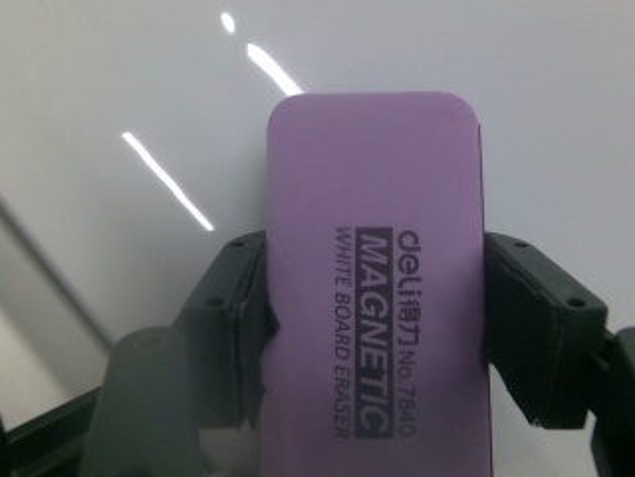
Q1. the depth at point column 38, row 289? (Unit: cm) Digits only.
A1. 14.7

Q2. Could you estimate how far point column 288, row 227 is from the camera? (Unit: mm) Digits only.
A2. 89

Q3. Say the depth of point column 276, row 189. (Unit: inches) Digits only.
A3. 3.5

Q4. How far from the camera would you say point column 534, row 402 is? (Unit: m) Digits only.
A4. 0.071

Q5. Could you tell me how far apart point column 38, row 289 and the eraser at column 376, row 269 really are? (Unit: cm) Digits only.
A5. 12.1

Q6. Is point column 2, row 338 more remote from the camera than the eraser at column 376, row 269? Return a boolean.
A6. True

